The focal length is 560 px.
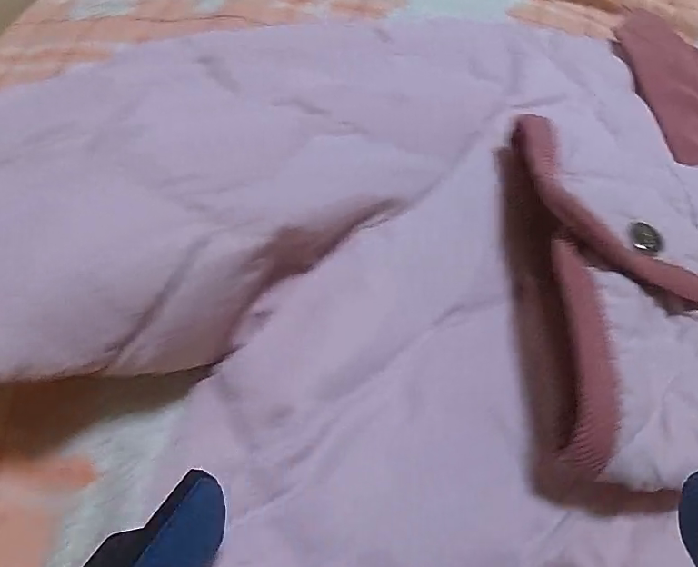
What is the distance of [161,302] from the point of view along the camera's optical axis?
14.9cm

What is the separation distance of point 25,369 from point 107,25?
254mm

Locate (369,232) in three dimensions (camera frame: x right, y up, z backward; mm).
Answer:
(7, 17, -185)

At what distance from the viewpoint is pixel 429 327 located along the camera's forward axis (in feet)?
0.555

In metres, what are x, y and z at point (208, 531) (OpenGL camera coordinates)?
(-0.031, -0.050, -0.105)

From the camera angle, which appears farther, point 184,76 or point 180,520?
point 184,76

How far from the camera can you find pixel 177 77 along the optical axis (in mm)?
215

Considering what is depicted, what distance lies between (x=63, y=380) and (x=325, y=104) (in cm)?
14.2

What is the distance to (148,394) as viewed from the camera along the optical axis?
0.566 ft

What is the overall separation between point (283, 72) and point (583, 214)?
0.137m

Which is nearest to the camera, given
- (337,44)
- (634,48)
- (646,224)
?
(646,224)

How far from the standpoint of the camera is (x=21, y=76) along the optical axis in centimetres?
27.0

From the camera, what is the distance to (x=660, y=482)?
0.136 meters

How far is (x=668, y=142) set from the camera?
257 millimetres

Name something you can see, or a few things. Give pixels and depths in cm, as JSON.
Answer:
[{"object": "dark pink collar", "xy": [686, 110], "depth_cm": 26.6}, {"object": "pink quilted jacket", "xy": [359, 310], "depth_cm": 16.8}]

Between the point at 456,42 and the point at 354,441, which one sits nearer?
the point at 354,441

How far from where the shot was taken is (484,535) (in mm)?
135

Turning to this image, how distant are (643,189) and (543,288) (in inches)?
2.31
